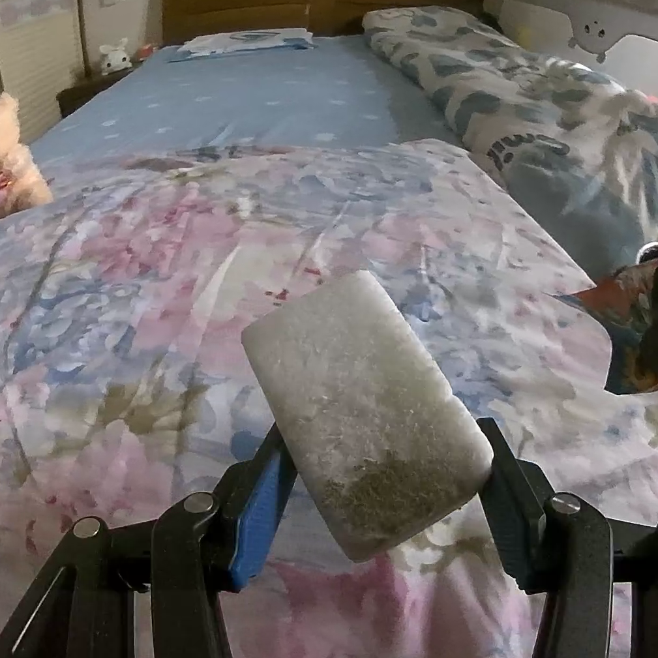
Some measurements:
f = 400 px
Sliding the white foam block seen at 387,450 over to the small white rabbit toy would move it in the image in this vertical direction: up.
The small white rabbit toy lies, in relation to the white foam block seen at 387,450, on the left side of it in the image.
the white foam block seen at 387,450 is the destination; in depth from the camera, the small white rabbit toy goes closer
